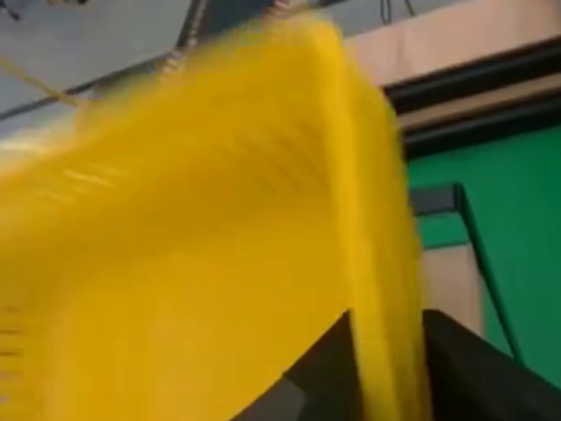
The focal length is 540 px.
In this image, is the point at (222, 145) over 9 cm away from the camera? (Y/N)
Y
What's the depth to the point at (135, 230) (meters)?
0.197 m
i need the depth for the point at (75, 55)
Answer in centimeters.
293.7 cm
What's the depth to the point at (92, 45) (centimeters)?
290.8 cm
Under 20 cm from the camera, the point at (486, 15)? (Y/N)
N
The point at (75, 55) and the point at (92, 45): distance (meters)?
0.106 m
